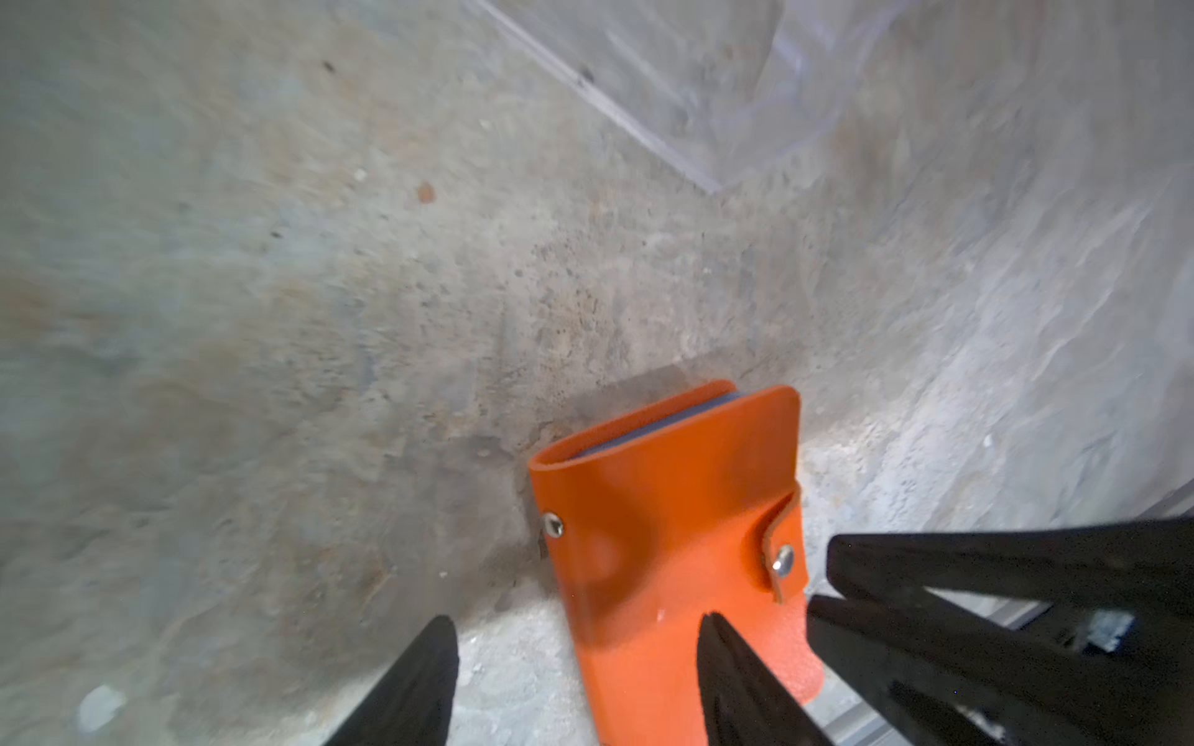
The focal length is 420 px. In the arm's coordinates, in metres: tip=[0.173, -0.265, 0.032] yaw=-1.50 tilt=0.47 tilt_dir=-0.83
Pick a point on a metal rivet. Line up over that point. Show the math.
Metal rivet: at (553, 526)
Spot straight below the gripper: (540, 579)
Error right in the image ≈ -0.002 m
Error up in the image ≈ 0.021 m
Image right, in the arm's axes = (cos(yaw), sin(yaw)) = (cos(-1.50), sin(-1.50)) = (0.071, -0.997)
Image up, in the arm's axes = (-sin(yaw), cos(yaw)) = (0.997, 0.071)
Move = error right · image right + error up · image up = -0.002 · (0.071, -0.997) + 0.021 · (0.997, 0.071) = (0.021, 0.003) m
Target = tip + move = (0.173, -0.265) + (0.021, 0.003) = (0.194, -0.262) m
Length of the move = √(0.021² + 0.003²) = 0.021 m
Lined up to begin with (within 0.02 m)? 0.021 ≥ 0.02, so no
